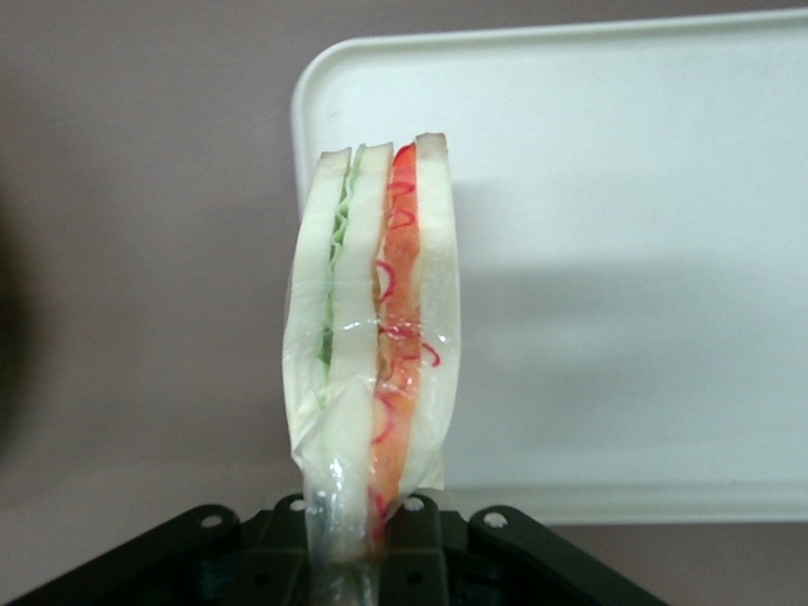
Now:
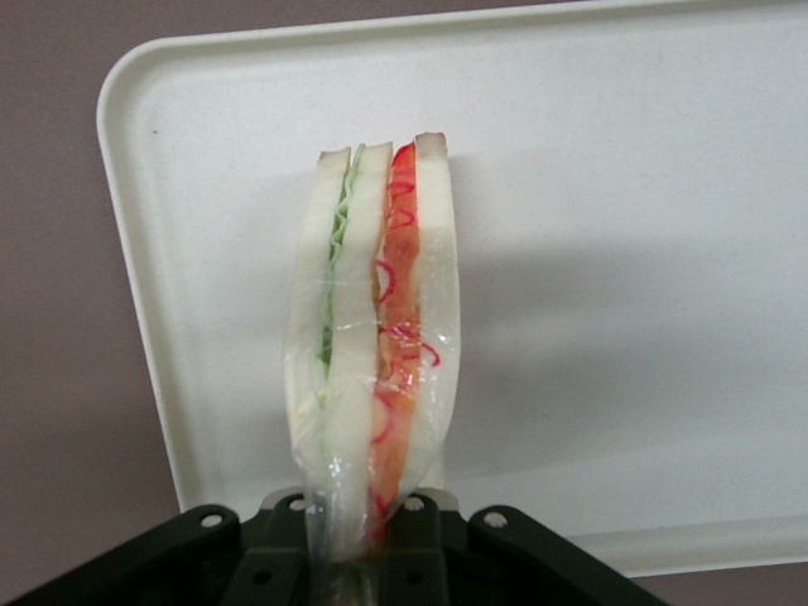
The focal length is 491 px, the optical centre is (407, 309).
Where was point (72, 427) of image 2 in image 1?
[235, 359]
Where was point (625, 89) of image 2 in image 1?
[732, 91]
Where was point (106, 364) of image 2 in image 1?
[268, 307]
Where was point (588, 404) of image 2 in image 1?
[675, 365]
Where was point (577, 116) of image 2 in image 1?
[687, 114]
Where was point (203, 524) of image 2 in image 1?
on the gripper
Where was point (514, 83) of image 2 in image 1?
[635, 84]
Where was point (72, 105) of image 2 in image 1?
[266, 91]
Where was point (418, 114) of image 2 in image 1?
[551, 107]
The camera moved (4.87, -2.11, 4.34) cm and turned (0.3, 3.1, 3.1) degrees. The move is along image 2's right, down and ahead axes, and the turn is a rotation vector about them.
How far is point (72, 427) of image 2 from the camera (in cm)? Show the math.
Match in image 1: (235, 359)
Lens distortion: small
Corrected for the turn = (235, 359) rotated by (-0.3, -3.1, -3.1) degrees = (208, 373)
Parallax in x = 208 - 72 = 136 px
Pixels from centre = 208 - 407 = -199 px
Depth = (focal length * move right - pixels from centre * move ahead) / parallax = (491 * 4.87 - (-199) * 4.34) / 136 = (2391.17 - (-863.66)) / 136 = 3254.83 / 136 = 23.9 cm
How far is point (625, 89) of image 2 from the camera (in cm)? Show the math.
Match in image 1: (732, 91)
Lens distortion: small
Corrected for the turn = (732, 91) rotated by (-0.3, -3.1, -3.1) degrees = (683, 85)
Parallax in x = 683 - 625 = 58 px
Pixels from centre = 683 - 407 = 276 px
Depth = (focal length * move right - pixels from centre * move ahead) / parallax = (491 * 4.87 - 276 * 4.34) / 58 = (2391.17 - 1197.84) / 58 = 1193.33 / 58 = 20.6 cm
